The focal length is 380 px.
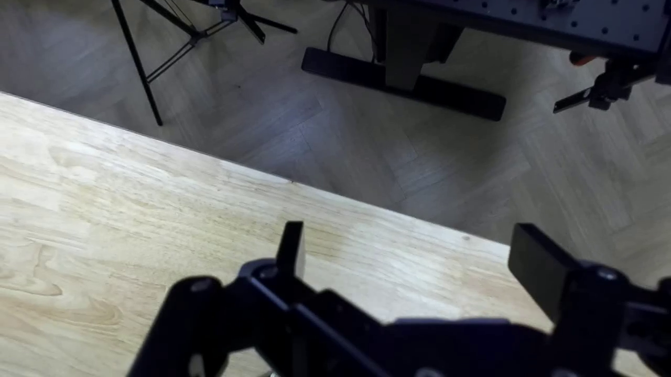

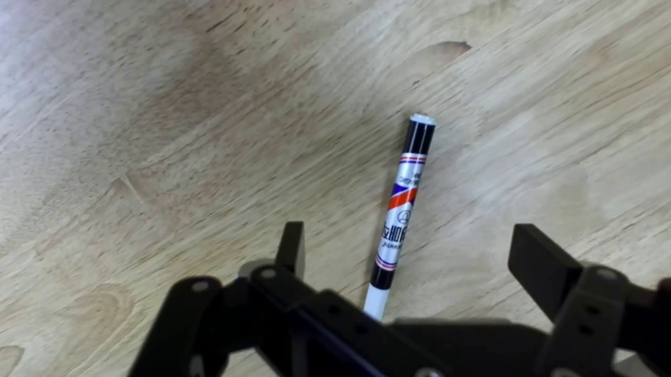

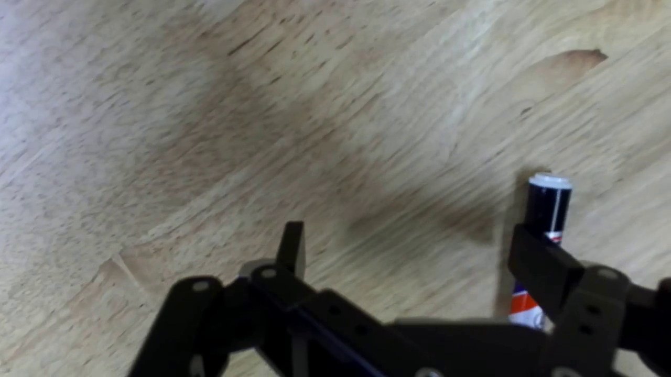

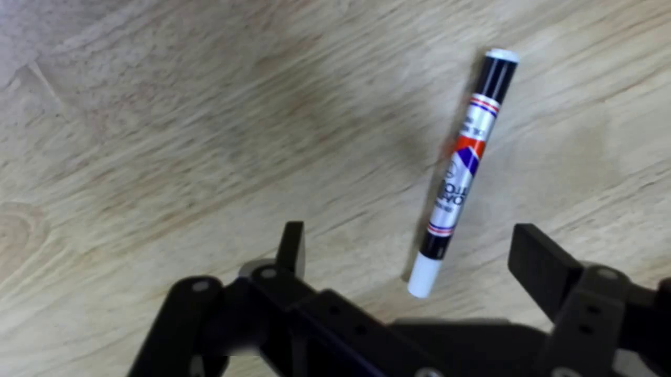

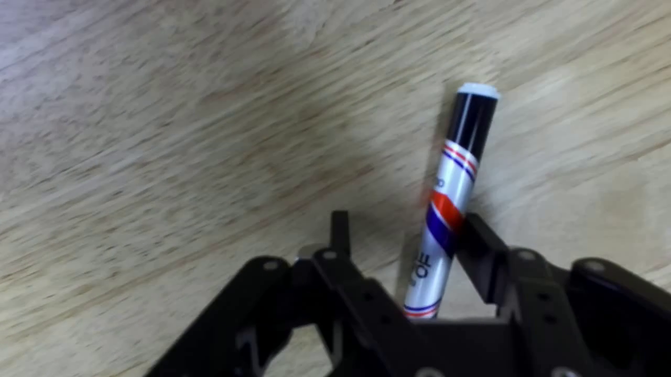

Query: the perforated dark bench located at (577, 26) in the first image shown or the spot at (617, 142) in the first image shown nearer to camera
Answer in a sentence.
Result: It's the perforated dark bench located at (577, 26) in the first image shown.
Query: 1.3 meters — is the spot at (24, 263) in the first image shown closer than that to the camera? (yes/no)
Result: Yes
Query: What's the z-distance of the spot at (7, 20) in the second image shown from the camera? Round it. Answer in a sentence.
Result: I'd say 0.2 meters.
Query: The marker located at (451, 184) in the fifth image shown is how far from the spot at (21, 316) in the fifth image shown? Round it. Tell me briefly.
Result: Straight line: 0.2 meters.
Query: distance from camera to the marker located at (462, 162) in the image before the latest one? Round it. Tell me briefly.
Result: About 0.2 meters from the camera.
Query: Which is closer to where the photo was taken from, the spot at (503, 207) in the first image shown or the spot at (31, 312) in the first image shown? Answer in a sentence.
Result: The spot at (31, 312) in the first image shown is the nearer one.
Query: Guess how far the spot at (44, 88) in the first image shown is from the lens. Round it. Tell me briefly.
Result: Roughly 1.4 meters.
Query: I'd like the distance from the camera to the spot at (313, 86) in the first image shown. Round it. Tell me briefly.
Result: 1.3 meters or so.
